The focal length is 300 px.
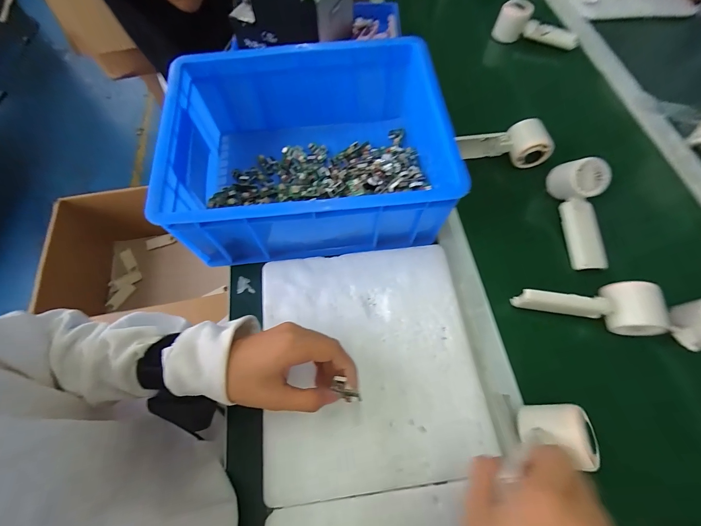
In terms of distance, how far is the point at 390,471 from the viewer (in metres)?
0.32

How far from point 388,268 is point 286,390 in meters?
0.21

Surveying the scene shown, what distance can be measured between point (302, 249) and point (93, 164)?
5.771 feet

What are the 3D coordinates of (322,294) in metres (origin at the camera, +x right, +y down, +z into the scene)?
(-0.036, 0.041, 0.395)

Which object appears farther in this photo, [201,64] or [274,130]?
[274,130]

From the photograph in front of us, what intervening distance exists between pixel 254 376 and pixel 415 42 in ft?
1.51

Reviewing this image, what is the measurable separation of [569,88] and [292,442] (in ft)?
2.83

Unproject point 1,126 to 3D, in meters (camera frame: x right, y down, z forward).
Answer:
(-1.632, -0.638, 1.418)

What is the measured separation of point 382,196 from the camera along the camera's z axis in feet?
1.04

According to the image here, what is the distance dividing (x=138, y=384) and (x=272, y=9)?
1.805 feet

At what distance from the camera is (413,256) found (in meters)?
0.42

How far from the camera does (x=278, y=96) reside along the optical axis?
463 millimetres

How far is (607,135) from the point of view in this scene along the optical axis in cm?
68.3

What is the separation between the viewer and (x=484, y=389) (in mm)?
355

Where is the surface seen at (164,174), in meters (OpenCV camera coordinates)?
(-0.201, -0.096, 0.328)

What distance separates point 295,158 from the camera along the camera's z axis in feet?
1.56

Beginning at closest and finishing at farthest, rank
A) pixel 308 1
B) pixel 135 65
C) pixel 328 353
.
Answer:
pixel 328 353 < pixel 308 1 < pixel 135 65

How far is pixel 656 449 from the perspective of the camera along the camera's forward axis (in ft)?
1.93

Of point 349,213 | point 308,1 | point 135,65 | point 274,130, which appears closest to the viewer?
point 349,213

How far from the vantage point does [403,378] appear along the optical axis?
1.159 ft

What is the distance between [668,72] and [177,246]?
5.251 ft

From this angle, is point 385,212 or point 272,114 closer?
point 385,212

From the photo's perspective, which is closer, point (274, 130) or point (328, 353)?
point (328, 353)
